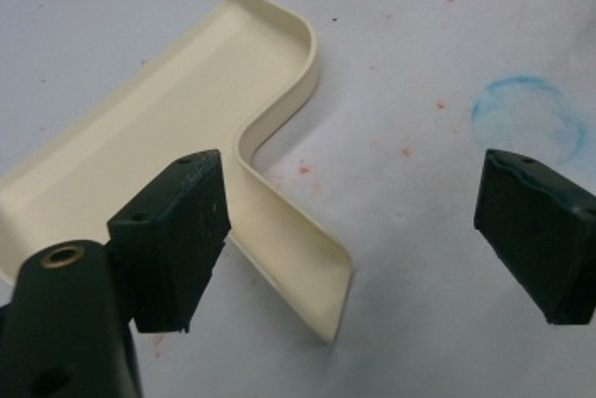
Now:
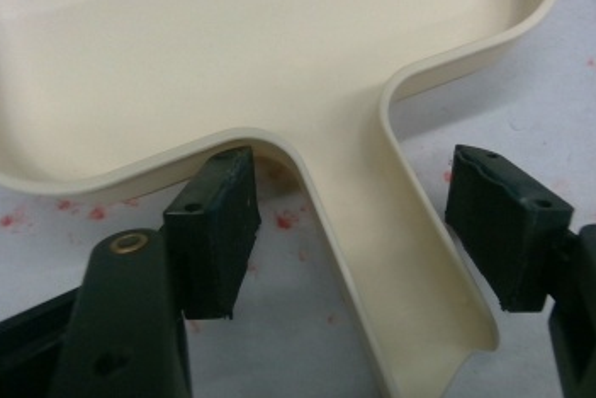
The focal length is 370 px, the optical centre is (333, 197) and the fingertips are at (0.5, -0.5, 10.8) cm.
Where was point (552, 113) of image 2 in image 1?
[358, 106]
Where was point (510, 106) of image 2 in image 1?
[333, 115]
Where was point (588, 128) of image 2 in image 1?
[382, 104]
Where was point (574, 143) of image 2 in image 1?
[377, 117]
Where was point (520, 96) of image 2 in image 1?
[336, 106]
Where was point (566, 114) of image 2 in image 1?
[366, 103]
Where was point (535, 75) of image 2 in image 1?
[340, 89]
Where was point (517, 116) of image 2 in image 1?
[336, 118]
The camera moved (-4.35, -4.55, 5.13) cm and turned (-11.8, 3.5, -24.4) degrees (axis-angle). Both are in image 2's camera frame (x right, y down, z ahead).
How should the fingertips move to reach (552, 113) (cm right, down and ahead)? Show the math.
Match in image 1: (358, 106)
Lens distortion: small
Without the rotation = (358, 106) rotated by (11.8, -3.5, 24.4) degrees = (391, 38)
Disparity in x = 391 − 552 = -161 px
Pixels from centre = 391 − 333 = 58 px
Depth = (focal length × move right − pixels from centre × move ahead) / disparity = (370 × (-4.35) − 58 × 5.13) / (-161) = (-1609.5 − 297.54) / (-161) = -1907.04 / (-161) = 11.8 cm
Right of the camera = (x − centre x) × depth / focal length = (552 − 333) × 11.8 / 370 = 7.0 cm
Down from the camera = (y − centre y) × depth / focal length = (113 − 197) × 11.8 / 370 = -2.7 cm
Offset = (right, down, depth) − fingertips = (7.0, -2.7, 11.8) − (0.5, -0.5, 10.8) = (6.5, -2.2, 1.0) cm
Would the fingertips close on that exact spot? no
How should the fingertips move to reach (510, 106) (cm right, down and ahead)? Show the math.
Match in image 1: (333, 115)
Lens distortion: small
Without the rotation = (333, 115) rotated by (11.8, -3.5, 24.4) degrees = (363, 36)
Disparity in x = 363 − 510 = -147 px
Pixels from centre = 363 − 333 = 30 px
Depth = (focal length × move right − pixels from centre × move ahead) / disparity = (370 × (-4.35) − 30 × 5.13) / (-147) = (-1609.5 − 153.9) / (-147) = -1763.4 / (-147) = 12.0 cm
Right of the camera = (x − centre x) × depth / focal length = (510 − 333) × 12.0 / 370 = 5.7 cm
Down from the camera = (y − centre y) × depth / focal length = (106 − 197) × 12.0 / 370 = -3.0 cm
Offset = (right, down, depth) − fingertips = (5.7, -3.0, 12.0) − (0.5, -0.5, 10.8) = (5.2, -2.5, 1.2) cm
Would the fingertips close on that exact spot? no
